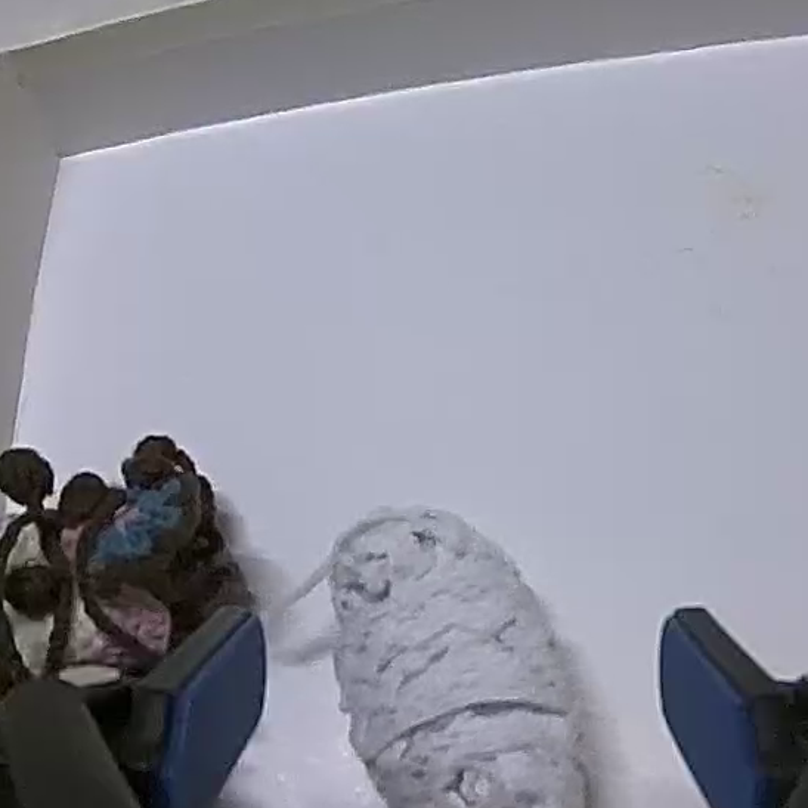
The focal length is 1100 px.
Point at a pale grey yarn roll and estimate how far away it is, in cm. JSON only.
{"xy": [460, 696], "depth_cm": 19.9}
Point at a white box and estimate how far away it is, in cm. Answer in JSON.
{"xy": [755, 269], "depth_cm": 29.8}
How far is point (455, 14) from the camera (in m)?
0.332
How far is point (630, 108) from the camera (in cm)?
33.5
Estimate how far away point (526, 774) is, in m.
0.191
